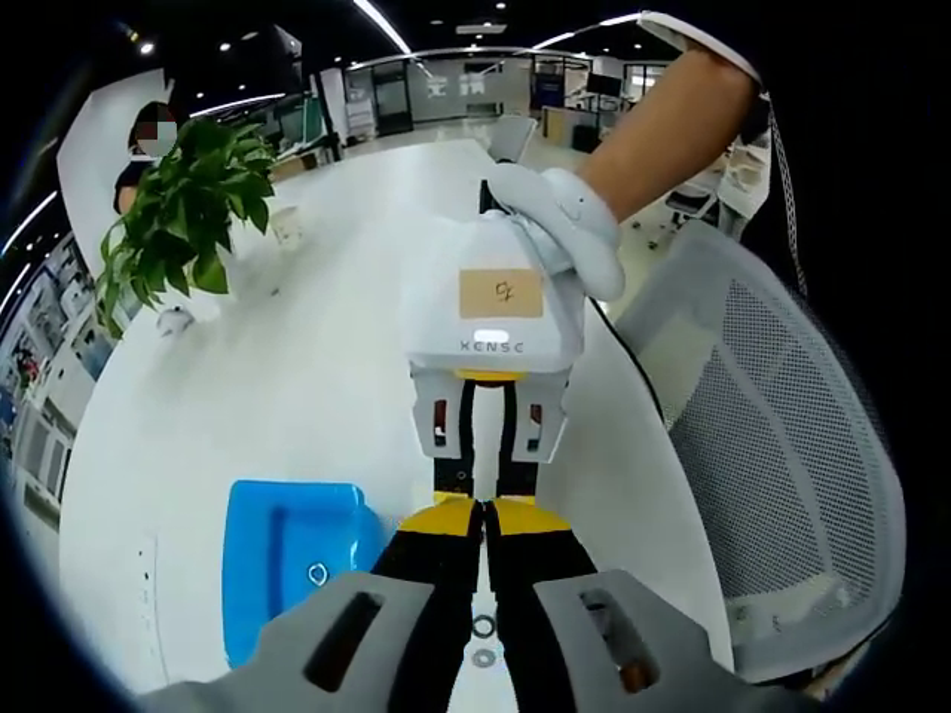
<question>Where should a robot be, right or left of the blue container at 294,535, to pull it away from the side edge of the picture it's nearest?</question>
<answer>right</answer>
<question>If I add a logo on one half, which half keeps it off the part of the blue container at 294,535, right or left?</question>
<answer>right</answer>
